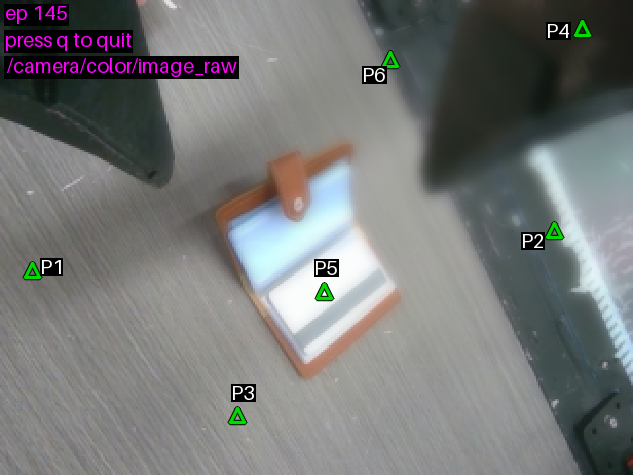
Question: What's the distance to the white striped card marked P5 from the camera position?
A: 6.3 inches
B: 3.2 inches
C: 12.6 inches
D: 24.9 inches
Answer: C

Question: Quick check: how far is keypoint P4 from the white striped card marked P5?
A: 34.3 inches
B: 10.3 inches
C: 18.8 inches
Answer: B

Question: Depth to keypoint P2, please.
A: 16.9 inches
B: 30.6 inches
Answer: A

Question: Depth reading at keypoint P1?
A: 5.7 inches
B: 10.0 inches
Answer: B

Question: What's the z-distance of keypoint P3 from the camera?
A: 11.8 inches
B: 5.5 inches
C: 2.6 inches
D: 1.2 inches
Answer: A

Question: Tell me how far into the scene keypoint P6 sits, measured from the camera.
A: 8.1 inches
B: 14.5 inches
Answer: B

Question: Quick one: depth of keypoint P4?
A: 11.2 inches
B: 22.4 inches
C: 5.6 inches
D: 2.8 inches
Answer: D

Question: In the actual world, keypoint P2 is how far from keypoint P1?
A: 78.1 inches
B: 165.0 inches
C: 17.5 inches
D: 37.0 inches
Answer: C

